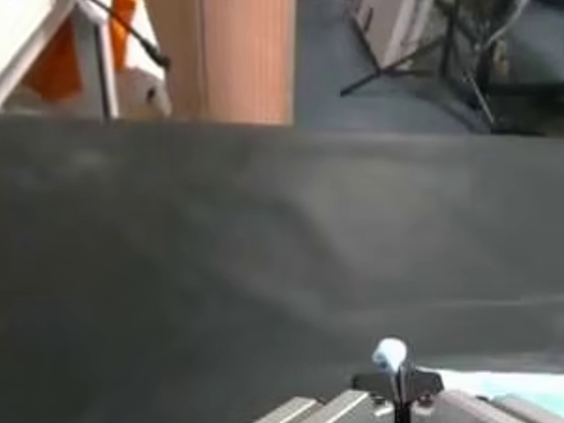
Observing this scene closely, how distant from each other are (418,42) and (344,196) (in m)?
2.214

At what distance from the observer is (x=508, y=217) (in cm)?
33.1

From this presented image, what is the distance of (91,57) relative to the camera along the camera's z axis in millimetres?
918

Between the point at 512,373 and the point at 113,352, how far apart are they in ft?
0.533

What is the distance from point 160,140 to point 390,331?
0.195 metres

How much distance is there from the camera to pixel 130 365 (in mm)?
250

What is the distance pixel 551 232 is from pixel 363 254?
108 millimetres

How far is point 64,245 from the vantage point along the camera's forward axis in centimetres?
30.6

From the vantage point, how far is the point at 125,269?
29.4 cm

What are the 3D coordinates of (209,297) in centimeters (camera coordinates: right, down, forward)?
(-3.1, 3.8, 27.9)

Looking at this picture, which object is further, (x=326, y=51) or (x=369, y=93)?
(x=326, y=51)

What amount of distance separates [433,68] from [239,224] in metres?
2.162

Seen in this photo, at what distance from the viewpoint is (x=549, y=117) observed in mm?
2172

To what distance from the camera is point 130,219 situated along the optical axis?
0.323 metres

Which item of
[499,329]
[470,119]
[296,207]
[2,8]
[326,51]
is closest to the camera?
[499,329]

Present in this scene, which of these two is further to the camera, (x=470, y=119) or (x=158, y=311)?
(x=470, y=119)

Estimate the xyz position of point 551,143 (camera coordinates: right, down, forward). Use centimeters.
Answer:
(18.3, -4.6, 39.9)

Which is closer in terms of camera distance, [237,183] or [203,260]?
[203,260]

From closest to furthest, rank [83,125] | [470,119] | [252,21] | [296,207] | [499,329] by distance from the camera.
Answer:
[499,329] → [296,207] → [83,125] → [252,21] → [470,119]

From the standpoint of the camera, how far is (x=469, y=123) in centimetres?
213.1

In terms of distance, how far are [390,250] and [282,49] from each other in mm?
1082

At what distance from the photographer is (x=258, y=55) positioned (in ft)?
4.707

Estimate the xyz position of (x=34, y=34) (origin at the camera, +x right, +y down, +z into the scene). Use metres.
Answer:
(-0.216, -0.156, 0.589)
